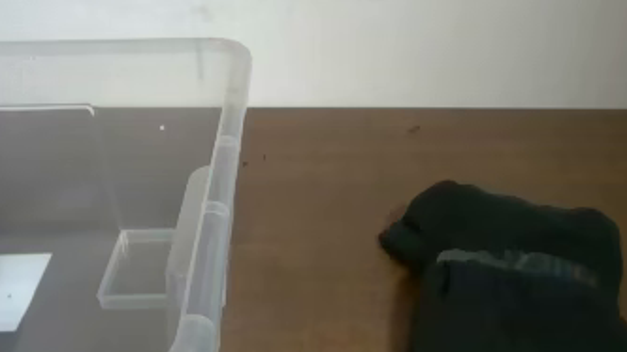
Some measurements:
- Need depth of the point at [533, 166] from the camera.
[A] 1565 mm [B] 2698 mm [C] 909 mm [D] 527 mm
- [D]
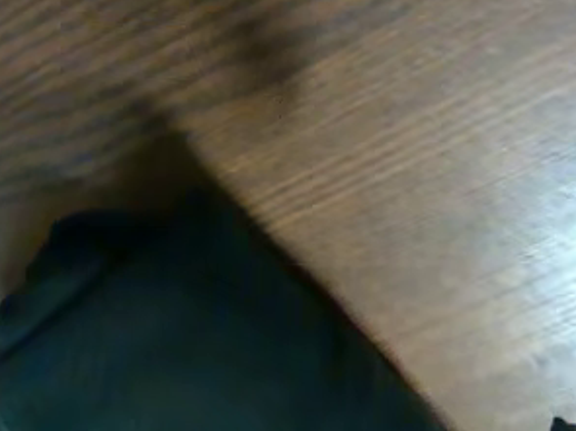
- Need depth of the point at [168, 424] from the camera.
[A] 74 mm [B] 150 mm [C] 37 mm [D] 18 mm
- [B]
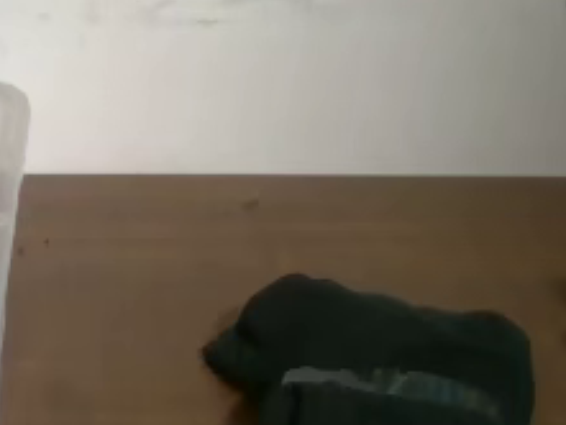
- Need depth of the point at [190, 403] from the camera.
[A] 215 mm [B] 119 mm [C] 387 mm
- [C]
